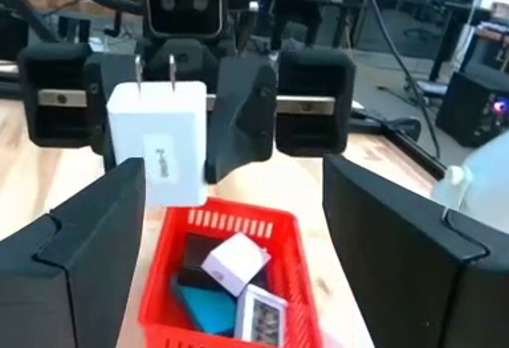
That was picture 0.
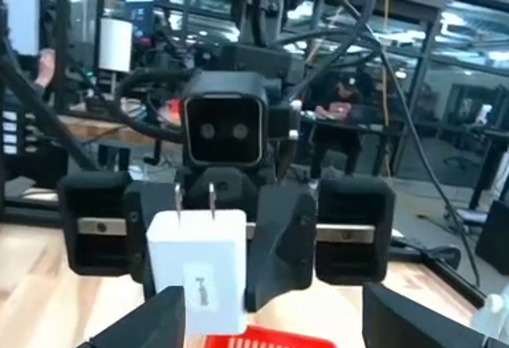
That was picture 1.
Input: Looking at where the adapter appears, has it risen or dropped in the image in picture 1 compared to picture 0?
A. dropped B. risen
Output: A
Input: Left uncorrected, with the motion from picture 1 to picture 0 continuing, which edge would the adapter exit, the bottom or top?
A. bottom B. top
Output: B
